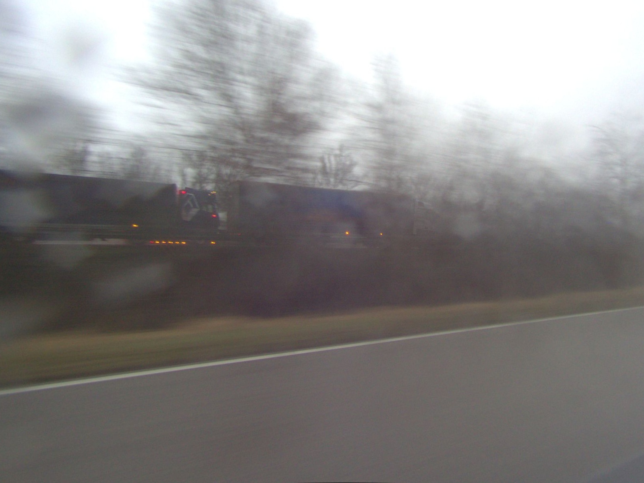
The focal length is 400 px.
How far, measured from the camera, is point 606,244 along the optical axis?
17211 millimetres

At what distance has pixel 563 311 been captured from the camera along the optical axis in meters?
8.59

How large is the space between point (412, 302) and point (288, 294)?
3588mm

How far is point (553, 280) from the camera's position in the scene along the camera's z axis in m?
15.4

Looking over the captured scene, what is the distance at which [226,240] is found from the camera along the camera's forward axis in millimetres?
11490

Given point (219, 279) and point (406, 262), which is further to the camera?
point (406, 262)

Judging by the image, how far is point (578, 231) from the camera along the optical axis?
16.9m

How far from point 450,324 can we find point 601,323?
10.2 ft

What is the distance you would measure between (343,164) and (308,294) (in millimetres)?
4610

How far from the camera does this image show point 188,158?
42.5ft

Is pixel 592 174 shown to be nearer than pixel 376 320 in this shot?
No

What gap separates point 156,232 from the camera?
32.1 ft

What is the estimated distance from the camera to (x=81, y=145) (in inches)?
368

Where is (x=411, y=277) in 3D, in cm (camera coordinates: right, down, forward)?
(279, 108, 1220)

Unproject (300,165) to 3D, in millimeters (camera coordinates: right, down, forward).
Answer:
(-583, -2009, 10978)

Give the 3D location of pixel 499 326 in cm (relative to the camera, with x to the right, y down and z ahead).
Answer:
(337, 155, 731)

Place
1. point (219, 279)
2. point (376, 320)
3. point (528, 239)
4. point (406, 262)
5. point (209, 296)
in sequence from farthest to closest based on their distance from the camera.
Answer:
1. point (528, 239)
2. point (406, 262)
3. point (219, 279)
4. point (209, 296)
5. point (376, 320)

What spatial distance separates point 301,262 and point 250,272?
4.57 ft

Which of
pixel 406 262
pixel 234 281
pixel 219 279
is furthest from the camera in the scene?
pixel 406 262

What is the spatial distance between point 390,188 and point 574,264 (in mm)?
10681

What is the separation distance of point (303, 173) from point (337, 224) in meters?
1.70

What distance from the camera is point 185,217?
1179 centimetres

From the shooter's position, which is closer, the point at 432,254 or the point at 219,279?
the point at 219,279
